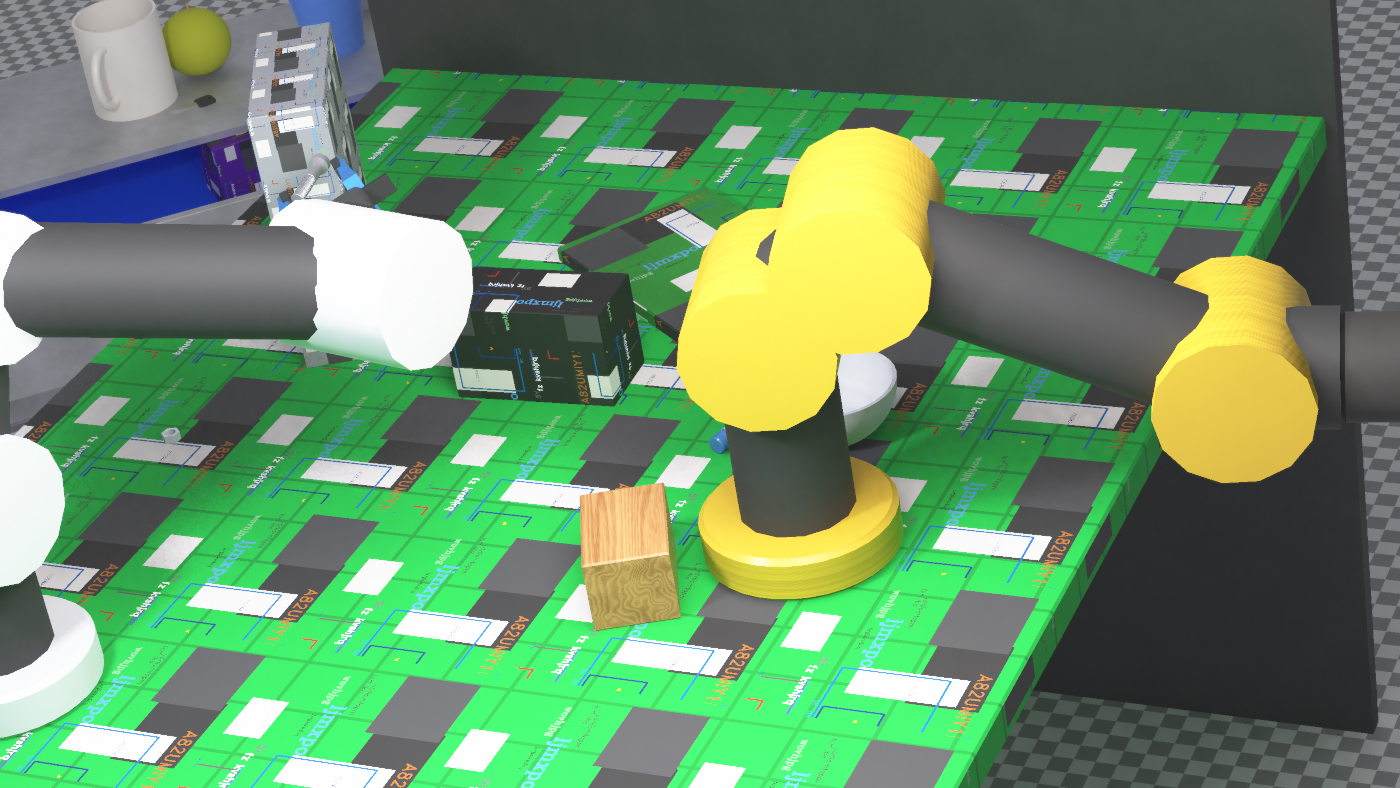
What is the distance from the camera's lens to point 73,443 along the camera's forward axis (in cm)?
264.9

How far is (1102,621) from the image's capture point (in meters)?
3.18

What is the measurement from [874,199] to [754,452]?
215 millimetres

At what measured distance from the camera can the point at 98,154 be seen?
3568 mm

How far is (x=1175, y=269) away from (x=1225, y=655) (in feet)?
2.08

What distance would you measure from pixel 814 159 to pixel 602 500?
295 mm

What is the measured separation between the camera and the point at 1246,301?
221.9 cm

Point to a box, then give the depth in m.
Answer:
(548, 337), 2.557 m

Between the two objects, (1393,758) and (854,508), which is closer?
(854,508)

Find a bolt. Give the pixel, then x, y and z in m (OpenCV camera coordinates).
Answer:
[311, 176], at (-0.294, -0.165, 2.543)

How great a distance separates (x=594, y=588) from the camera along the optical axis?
2.30 metres

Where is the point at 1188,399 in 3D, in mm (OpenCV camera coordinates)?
(320, 4, 2200)

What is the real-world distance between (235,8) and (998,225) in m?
2.96

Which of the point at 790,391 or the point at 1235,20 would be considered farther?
the point at 1235,20

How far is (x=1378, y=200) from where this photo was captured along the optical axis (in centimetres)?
398.8

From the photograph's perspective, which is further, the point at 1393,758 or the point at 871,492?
the point at 1393,758

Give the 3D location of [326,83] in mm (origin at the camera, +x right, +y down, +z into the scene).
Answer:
(-292, -243, 2626)

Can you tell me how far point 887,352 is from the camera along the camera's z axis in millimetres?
2580

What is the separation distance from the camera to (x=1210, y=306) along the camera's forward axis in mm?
2220
